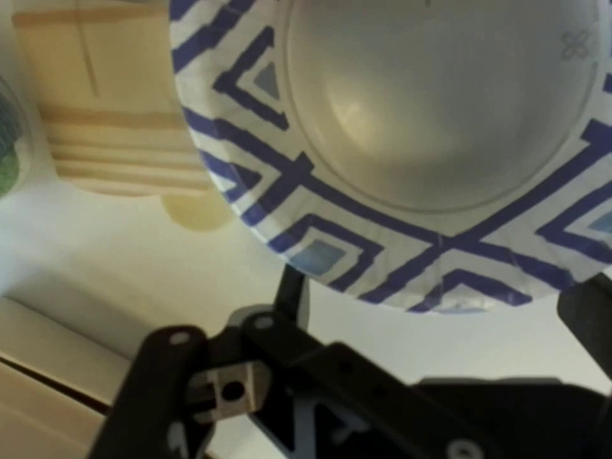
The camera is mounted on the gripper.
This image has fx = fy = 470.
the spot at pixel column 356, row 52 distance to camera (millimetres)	143
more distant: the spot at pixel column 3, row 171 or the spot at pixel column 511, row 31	spot at pixel column 3, row 171
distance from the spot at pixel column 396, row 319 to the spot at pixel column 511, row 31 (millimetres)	118
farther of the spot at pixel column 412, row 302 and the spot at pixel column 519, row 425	spot at pixel column 412, row 302
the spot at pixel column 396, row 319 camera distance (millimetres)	197
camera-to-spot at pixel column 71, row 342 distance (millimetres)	208
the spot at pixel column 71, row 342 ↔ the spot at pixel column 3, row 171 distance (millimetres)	84
